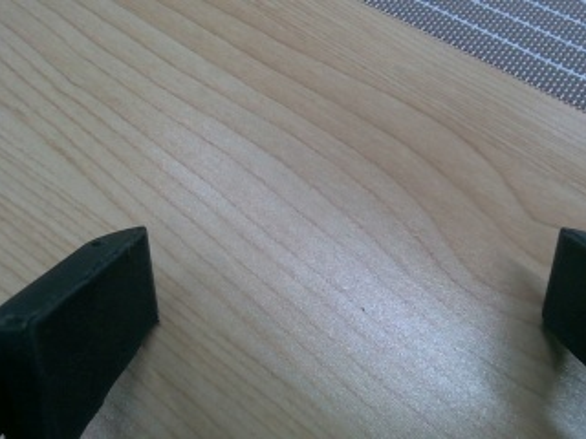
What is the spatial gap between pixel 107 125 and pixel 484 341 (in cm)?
12.2

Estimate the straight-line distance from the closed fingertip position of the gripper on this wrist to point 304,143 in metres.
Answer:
0.033

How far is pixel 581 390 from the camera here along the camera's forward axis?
0.085 m

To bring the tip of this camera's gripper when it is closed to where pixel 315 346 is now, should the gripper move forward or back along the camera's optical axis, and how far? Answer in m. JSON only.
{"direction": "back", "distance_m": 0.019}

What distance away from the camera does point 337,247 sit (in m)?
0.103

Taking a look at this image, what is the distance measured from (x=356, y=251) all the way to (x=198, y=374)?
0.048 m

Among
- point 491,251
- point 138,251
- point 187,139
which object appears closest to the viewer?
point 138,251

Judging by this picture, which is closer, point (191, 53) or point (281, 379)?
point (281, 379)

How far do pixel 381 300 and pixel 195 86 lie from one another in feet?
0.293

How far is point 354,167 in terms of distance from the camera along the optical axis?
11.4cm

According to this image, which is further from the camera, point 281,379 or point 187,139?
point 187,139

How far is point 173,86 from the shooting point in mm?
131

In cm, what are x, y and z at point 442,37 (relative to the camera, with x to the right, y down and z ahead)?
(5.2, -6.3, 13.5)

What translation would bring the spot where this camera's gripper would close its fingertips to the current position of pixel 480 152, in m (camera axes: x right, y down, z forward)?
(0.041, -0.028, 0.002)

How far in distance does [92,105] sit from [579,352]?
14.5 centimetres

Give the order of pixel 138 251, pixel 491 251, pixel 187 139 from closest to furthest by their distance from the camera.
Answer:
1. pixel 138 251
2. pixel 491 251
3. pixel 187 139

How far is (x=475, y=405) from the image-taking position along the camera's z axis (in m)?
0.085

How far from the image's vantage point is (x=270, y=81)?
0.426 ft

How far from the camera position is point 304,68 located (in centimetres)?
13.2

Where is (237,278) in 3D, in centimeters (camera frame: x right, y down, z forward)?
(-1.4, 1.5, 10.1)

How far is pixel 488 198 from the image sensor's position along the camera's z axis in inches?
4.22

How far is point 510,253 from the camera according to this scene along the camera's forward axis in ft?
0.328

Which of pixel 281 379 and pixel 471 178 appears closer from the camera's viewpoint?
pixel 281 379

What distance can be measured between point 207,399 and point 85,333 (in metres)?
0.036

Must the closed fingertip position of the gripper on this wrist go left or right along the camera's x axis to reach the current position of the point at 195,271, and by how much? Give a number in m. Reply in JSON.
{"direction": "left", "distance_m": 0.039}

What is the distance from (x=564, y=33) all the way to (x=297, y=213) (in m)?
0.116

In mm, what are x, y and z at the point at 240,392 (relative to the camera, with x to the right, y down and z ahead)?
(-12, 39, 89)
